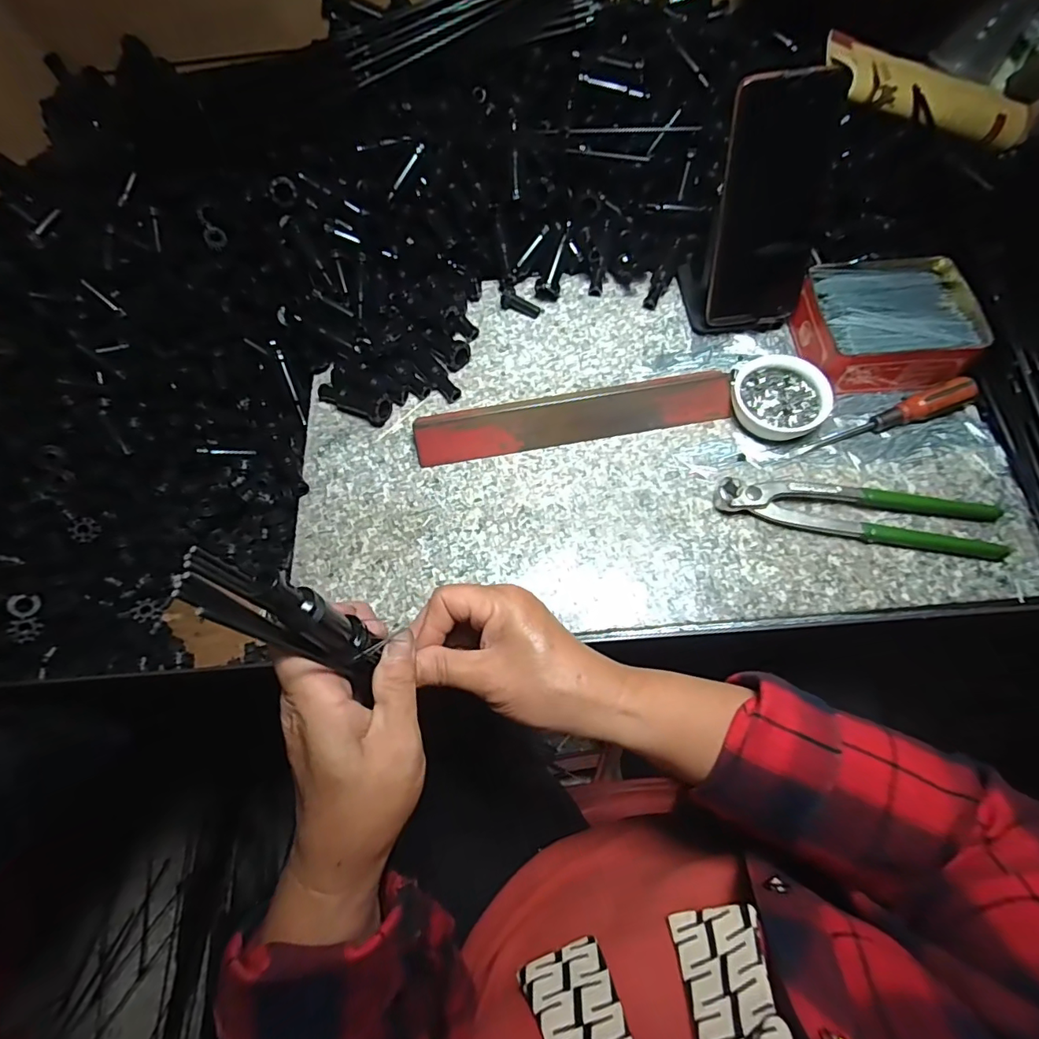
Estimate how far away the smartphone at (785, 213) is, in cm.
40.3
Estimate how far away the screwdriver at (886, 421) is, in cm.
41.6
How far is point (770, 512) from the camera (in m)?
0.378
